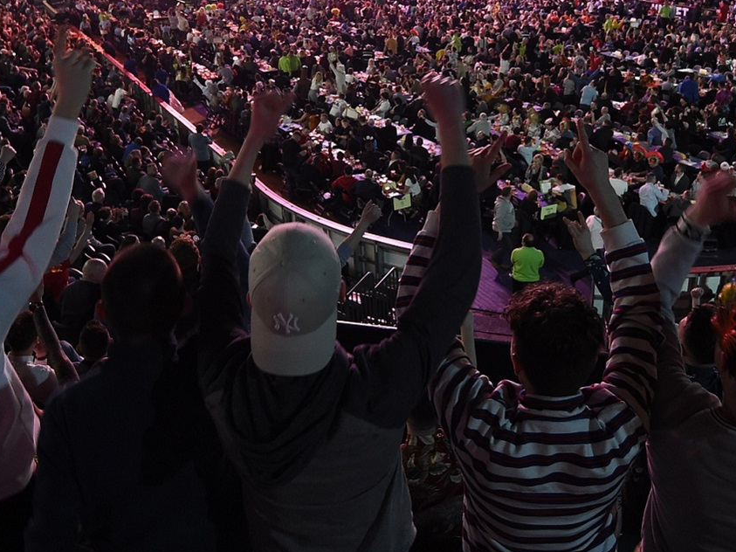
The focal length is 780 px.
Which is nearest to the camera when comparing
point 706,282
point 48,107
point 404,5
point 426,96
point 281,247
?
point 281,247

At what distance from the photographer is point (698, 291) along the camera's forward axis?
5.96m

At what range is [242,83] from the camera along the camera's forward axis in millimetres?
15619

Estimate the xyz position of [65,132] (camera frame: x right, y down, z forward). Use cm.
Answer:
(-67, -33, 182)

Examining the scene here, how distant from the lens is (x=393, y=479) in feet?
5.47

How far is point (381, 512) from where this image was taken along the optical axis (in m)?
1.65

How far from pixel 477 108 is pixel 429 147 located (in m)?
1.87

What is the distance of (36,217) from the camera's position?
1781 millimetres

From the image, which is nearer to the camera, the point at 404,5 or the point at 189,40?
the point at 189,40

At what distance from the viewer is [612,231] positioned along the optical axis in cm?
177

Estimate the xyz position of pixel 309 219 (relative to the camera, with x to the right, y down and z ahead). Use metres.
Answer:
(-0.60, -0.63, 8.48)

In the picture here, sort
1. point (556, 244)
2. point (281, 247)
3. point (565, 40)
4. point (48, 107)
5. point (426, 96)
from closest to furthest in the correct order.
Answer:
point (281, 247)
point (426, 96)
point (556, 244)
point (48, 107)
point (565, 40)

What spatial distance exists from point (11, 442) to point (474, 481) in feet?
3.50

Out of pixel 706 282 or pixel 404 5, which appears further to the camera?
pixel 404 5

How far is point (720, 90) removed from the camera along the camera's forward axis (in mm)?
12486

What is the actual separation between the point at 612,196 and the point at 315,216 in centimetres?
792

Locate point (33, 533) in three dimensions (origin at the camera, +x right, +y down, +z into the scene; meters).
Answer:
(-0.63, 0.48, 1.66)

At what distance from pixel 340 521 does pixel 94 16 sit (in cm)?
2264

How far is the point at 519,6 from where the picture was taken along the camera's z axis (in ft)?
76.3

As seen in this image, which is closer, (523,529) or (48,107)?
(523,529)

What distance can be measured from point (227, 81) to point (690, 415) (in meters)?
14.9

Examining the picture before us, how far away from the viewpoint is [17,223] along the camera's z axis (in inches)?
70.6

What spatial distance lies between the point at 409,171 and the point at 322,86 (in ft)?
17.8
